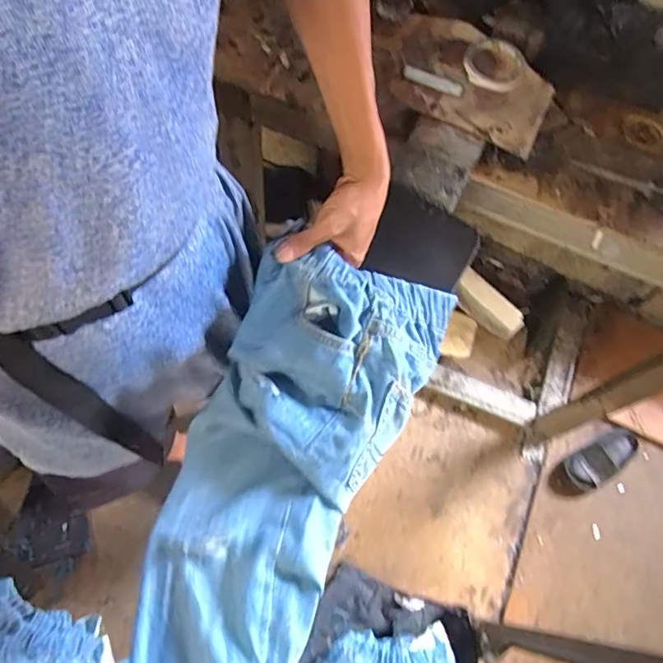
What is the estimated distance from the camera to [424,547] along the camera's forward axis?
1.318 meters

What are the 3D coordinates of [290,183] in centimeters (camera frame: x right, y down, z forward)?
(-12.9, -46.6, 165.1)

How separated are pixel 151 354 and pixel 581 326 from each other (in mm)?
1322

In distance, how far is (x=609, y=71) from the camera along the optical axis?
0.795 m

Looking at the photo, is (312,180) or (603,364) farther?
(312,180)

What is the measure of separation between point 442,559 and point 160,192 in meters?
1.242

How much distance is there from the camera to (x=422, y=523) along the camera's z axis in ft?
4.409

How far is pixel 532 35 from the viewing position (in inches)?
31.89

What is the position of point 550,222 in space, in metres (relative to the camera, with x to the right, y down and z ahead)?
(0.325, -0.161, 0.774)

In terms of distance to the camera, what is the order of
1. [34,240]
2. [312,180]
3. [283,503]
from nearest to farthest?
1. [34,240]
2. [283,503]
3. [312,180]

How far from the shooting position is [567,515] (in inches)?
53.81

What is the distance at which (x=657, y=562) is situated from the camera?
1.319 m

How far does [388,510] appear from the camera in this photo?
52.81 inches

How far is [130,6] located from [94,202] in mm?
108

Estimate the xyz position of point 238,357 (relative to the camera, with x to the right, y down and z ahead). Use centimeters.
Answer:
(-9.4, 2.6, 52.8)

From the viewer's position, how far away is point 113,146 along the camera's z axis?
28.2 cm

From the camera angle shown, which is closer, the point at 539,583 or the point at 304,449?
the point at 304,449

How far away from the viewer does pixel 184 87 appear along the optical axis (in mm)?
310

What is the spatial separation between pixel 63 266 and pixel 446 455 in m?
1.227

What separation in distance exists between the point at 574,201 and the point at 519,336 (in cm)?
81.5

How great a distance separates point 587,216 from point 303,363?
18.92 inches

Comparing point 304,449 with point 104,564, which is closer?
point 304,449

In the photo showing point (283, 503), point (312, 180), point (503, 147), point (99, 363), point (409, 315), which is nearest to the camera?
point (99, 363)
